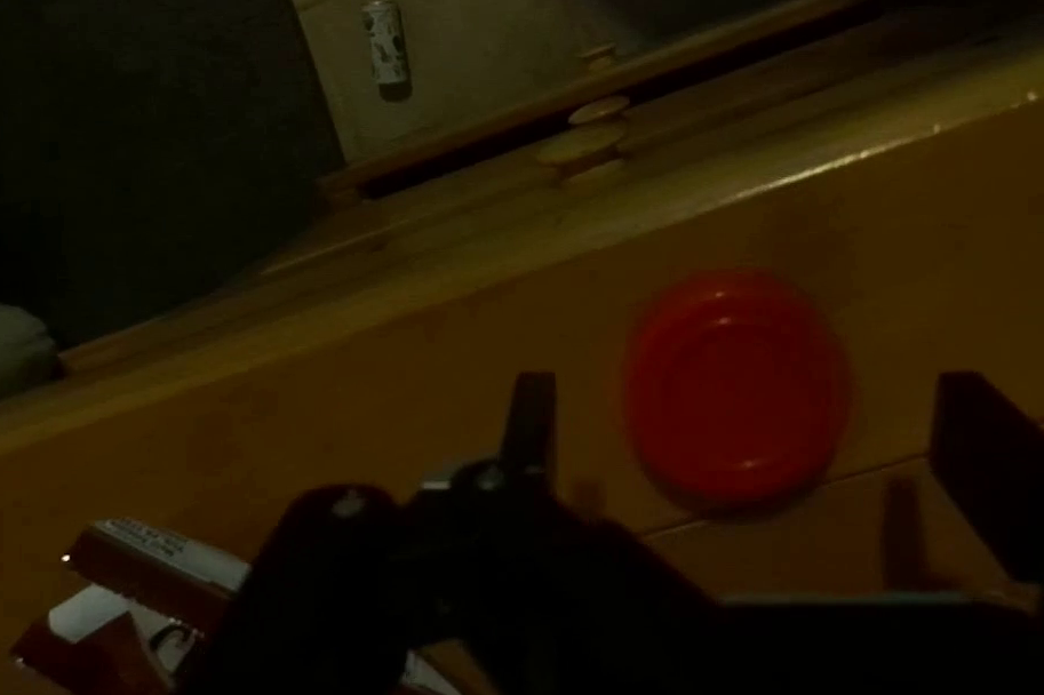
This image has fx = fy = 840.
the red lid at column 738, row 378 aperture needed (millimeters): 57
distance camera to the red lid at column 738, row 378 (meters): 0.203
